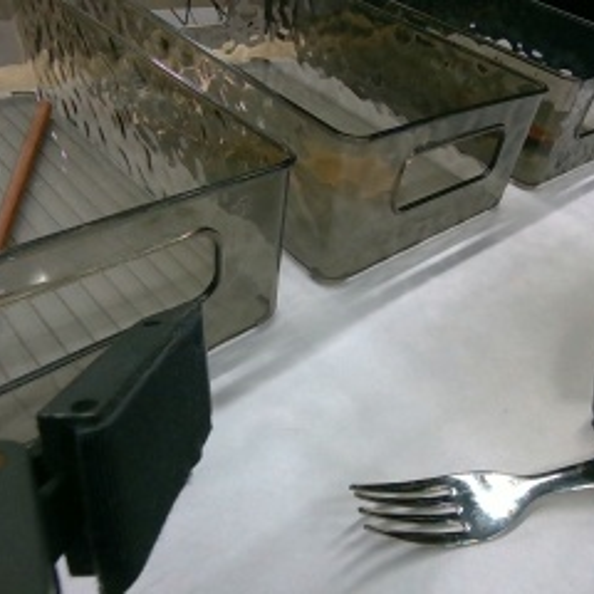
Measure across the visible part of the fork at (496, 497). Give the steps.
Physical size ≈ 2.2 cm
Endpoints: (494, 472), (501, 534)
Size in pixels = √((501 - 494)² + (534 - 472)²) = 62 px
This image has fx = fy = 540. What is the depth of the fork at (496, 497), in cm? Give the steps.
Distance = focal length × physical size / size in pixels = 540 × 2.2 / 62 = 19.2 cm
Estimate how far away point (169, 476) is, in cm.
8.3
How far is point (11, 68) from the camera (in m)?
0.33
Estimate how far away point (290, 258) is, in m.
0.27
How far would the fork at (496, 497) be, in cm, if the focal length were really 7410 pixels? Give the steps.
Distance = focal length × physical size / size in pixels = 7410 × 2.2 / 62 = 262.9 cm
